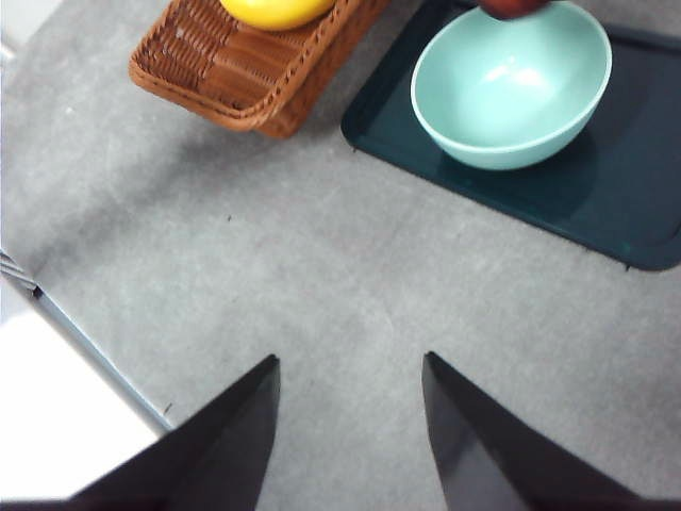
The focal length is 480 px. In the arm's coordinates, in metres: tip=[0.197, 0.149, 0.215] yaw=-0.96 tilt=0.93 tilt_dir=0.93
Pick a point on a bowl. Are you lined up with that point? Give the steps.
Bowl: pixel (510, 86)
Spot straight below the gripper: (472, 450)
Error right in the image: about 0.058 m
Error up in the image: about 0.247 m
Image right, in the arm's axes = (cos(yaw), sin(yaw)) = (cos(-0.96), sin(-0.96)) = (0.574, -0.819)
Image up, in the arm's axes = (-sin(yaw), cos(yaw)) = (0.819, 0.574)
Move = error right * image right + error up * image up = 0.058 * (0.574, -0.819) + 0.247 * (0.819, 0.574) = (0.236, 0.094) m
New position = tip + move = (0.197, 0.149) + (0.236, 0.094) = (0.433, 0.243) m
Length of the move = sqrt(0.236^2 + 0.094^2) = 0.254 m
Lined up (within 0.02 m)? 0.254 >= 0.02, so no
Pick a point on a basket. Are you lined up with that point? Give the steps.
Basket: pixel (246, 75)
Spot straight below the gripper: (472, 450)
Error right in the image: about -0.172 m
Error up in the image: about 0.338 m
Image right, in the arm's axes = (cos(yaw), sin(yaw)) = (cos(-0.96), sin(-0.96)) = (0.574, -0.819)
Image up, in the arm's axes = (-sin(yaw), cos(yaw)) = (0.819, 0.574)
Move = error right * image right + error up * image up = -0.172 * (0.574, -0.819) + 0.338 * (0.819, 0.574) = (0.178, 0.335) m
New position = tip + move = (0.197, 0.149) + (0.178, 0.335) = (0.375, 0.484) m
Length of the move = sqrt(0.178^2 + 0.335^2) = 0.379 m
Lined up (within 0.02 m)? 0.379 >= 0.02, so no
